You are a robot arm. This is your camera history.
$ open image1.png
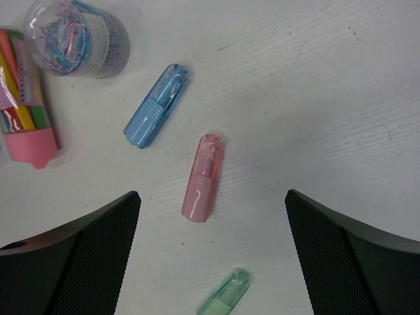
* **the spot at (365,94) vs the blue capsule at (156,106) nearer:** the spot at (365,94)
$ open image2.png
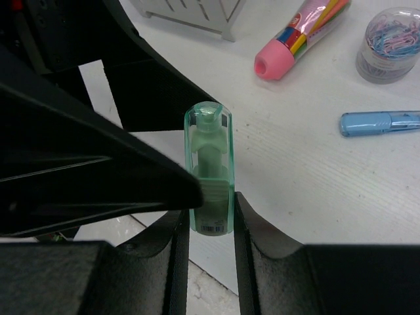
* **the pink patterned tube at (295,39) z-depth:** 301 millimeters
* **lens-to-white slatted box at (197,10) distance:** 338 millimeters
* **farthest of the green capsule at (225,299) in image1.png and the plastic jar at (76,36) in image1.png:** the green capsule
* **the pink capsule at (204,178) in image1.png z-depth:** 231 millimeters
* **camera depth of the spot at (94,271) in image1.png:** 94 millimeters
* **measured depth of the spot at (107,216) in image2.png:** 99 millimeters
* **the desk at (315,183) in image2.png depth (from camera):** 297 millimeters
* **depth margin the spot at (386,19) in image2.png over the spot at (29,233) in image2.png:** 162 millimeters
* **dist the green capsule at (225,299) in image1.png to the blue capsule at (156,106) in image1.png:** 201 millimeters
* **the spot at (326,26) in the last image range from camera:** 302 millimeters
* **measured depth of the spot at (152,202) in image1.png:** 268 millimeters
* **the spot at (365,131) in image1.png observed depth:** 196 millimeters
